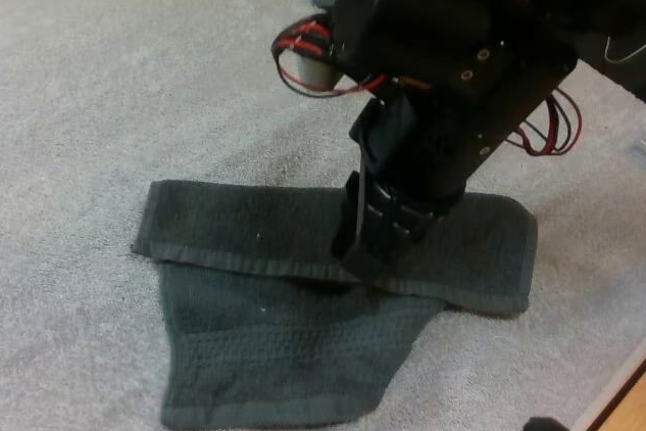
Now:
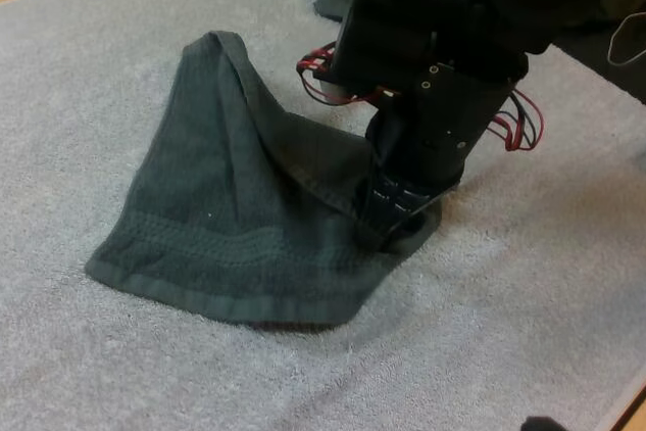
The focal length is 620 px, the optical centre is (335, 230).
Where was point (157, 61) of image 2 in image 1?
[154, 50]
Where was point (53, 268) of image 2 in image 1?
[48, 250]
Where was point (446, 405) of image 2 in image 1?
[436, 389]
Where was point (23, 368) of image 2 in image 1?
[18, 347]
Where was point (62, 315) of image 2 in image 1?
[57, 296]
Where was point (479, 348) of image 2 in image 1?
[469, 334]
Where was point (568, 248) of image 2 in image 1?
[560, 237]
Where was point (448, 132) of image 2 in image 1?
moved
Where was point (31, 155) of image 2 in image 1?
[27, 140]
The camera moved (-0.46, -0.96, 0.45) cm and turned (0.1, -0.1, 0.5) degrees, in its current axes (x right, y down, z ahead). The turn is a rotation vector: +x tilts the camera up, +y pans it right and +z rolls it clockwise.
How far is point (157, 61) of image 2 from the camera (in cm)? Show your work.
Match in image 1: (154, 50)
Lens distortion: small
Without the rotation = (154, 50) rotated by (-0.1, 0.1, -0.5) degrees = (154, 53)
Parallax in y = 53 - 61 = -8 px, too small to triangulate
Depth by eye ~ 56.4 cm
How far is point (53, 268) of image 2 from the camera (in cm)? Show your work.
Match in image 1: (48, 250)
Lens distortion: small
Without the rotation = (48, 250) rotated by (-0.1, 0.1, -0.5) degrees = (49, 254)
Parallax in y = 254 - 268 = -14 px
Pixels from centre = 254 - 230 = 24 px
Depth = (focal length * move down - pixels from centre * move ahead) / parallax = (620 * (-0.96) - 24 * 0.45) / (-14) = (-595.2 - 10.8) / (-14) = -606 / (-14) = 43.3 cm
